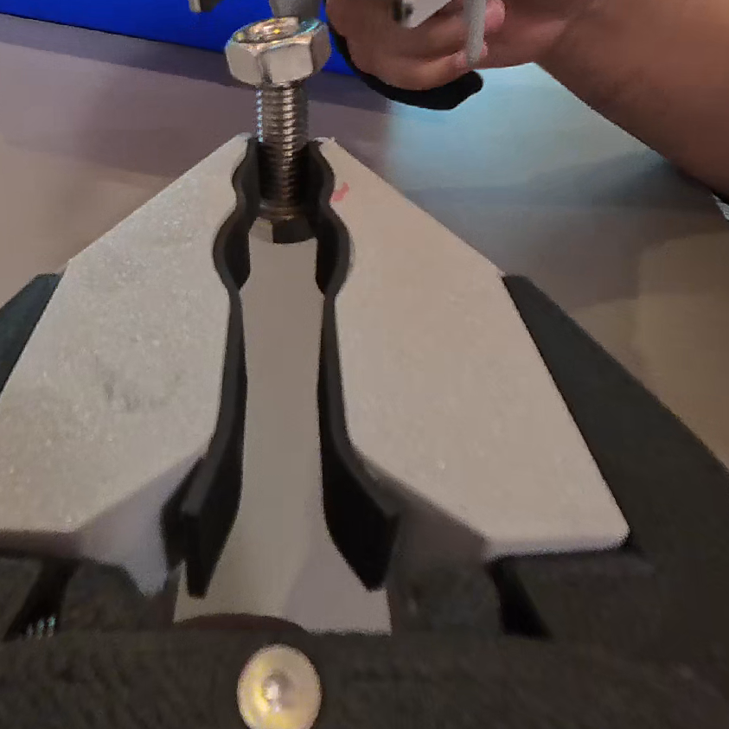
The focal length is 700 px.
depth from camera for the spot at (358, 671)
Report lengths in mm. Don't use digits.
Answer:
fifty-eight millimetres
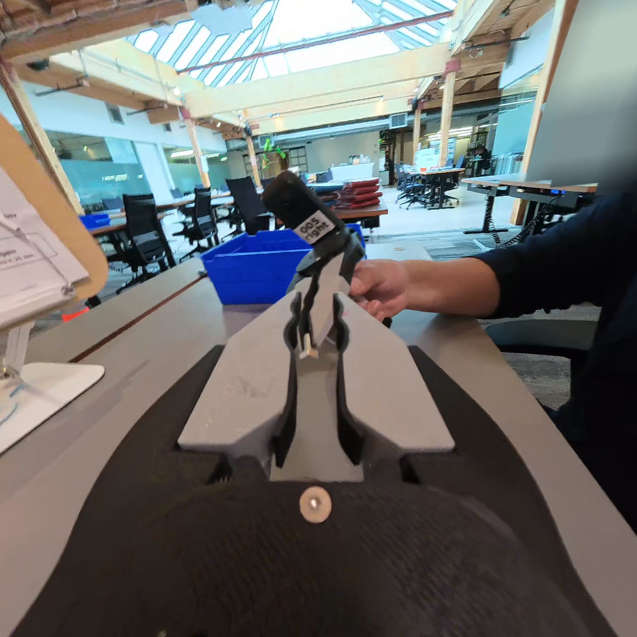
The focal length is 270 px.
depth from camera for the spot at (527, 426)
Report lengths in mm. Don't use digits.
Answer:
two hundred twenty-nine millimetres
